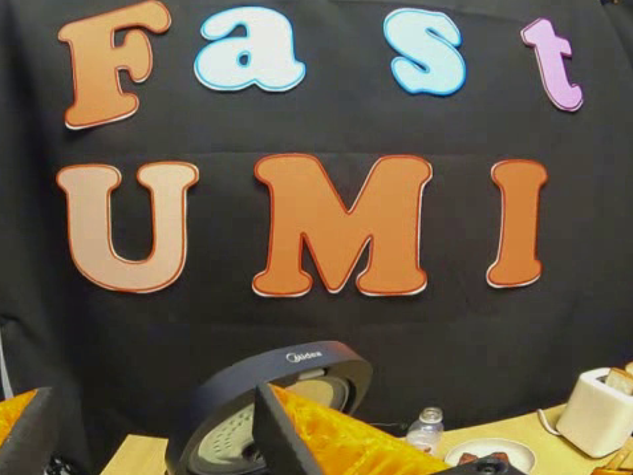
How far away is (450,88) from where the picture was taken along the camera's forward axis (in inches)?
34.71

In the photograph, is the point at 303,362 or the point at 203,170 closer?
the point at 303,362

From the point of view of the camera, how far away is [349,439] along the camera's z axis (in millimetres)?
117

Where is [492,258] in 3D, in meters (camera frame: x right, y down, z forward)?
(0.414, 0.056, 0.917)

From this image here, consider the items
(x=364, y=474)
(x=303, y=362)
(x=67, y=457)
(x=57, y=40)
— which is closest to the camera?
(x=364, y=474)

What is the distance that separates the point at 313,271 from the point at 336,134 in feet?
1.021

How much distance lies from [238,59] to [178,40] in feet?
0.464

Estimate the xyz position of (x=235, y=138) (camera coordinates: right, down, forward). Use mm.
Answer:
(-155, -224, 817)

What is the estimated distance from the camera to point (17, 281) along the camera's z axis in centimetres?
79.9

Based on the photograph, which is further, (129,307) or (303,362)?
(129,307)

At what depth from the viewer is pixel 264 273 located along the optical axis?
0.837 meters

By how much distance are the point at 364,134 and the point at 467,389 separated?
0.700 metres

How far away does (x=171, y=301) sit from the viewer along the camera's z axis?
835 millimetres

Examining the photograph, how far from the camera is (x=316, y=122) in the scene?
839mm

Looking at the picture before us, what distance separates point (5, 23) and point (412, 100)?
1006mm

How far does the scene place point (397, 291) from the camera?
2.902 feet

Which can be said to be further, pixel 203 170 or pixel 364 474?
pixel 203 170

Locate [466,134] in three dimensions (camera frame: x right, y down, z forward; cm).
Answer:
(35.2, -24.0, 89.0)

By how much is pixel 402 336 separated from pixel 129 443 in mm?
641

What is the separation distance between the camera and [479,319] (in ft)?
3.029

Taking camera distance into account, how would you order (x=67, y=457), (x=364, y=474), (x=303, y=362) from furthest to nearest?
1. (x=67, y=457)
2. (x=303, y=362)
3. (x=364, y=474)

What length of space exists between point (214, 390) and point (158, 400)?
0.630m

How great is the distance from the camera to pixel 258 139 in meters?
0.823
